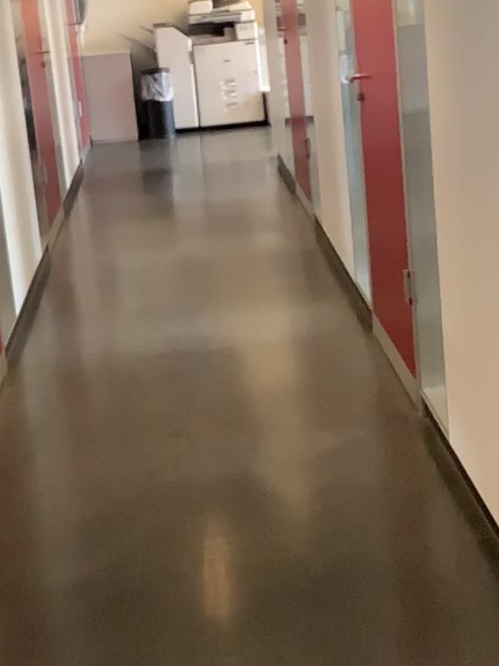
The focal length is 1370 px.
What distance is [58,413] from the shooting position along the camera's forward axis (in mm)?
4942

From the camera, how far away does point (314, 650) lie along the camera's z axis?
124 inches

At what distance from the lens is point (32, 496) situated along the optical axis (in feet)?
13.8

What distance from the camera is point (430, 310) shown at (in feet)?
13.3

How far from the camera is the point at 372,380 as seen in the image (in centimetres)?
500

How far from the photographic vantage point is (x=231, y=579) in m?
3.54

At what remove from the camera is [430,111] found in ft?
12.0
